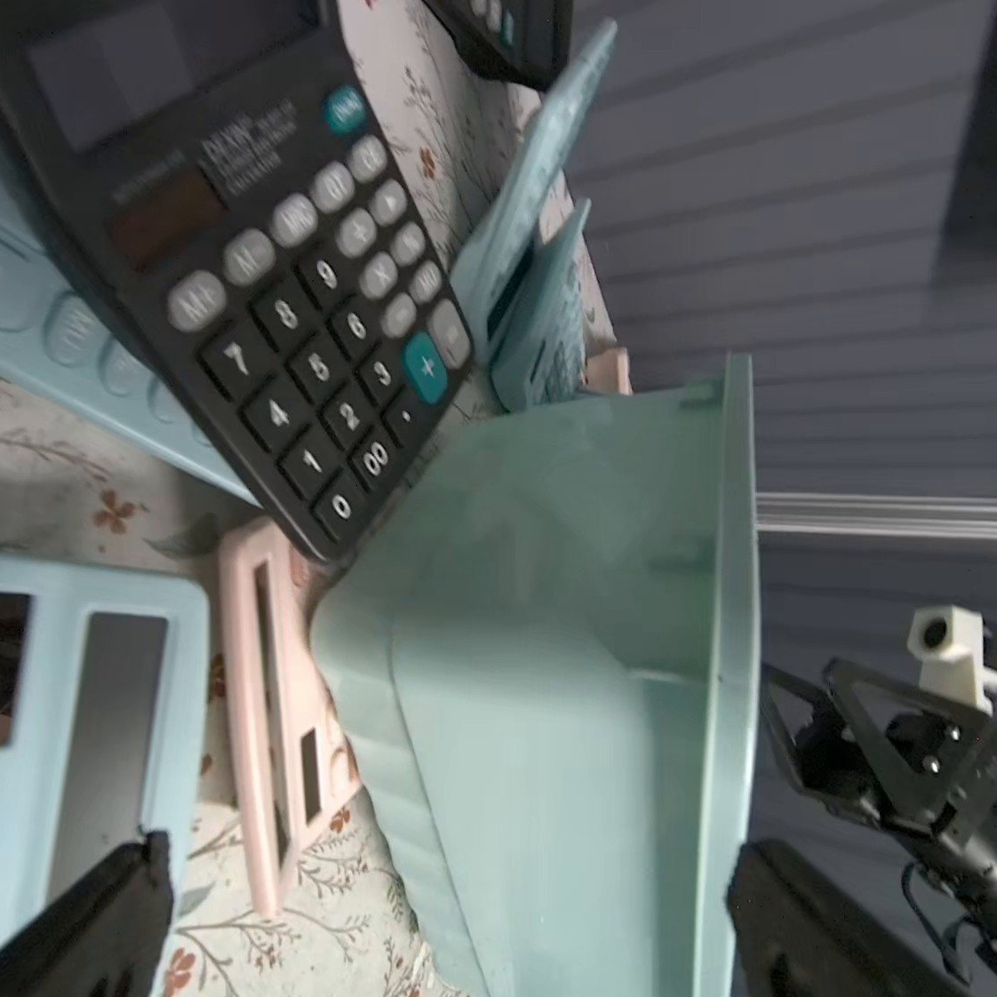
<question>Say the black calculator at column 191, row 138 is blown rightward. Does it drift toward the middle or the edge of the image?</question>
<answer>the middle</answer>
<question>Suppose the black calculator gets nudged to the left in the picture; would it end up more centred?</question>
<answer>no</answer>
